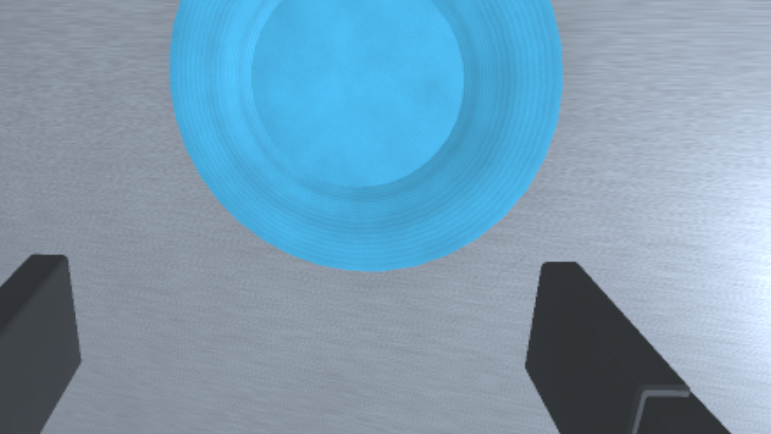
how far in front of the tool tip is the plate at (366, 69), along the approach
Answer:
16.6 cm
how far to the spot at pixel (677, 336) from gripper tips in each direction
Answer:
16.8 cm to the right, 9.6 cm down and 11.7 cm forward
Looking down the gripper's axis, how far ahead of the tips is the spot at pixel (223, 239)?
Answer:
18.6 cm
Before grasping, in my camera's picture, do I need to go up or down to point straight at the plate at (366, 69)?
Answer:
up
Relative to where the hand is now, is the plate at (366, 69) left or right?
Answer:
right
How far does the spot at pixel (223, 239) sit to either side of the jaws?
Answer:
4.8 cm to the left
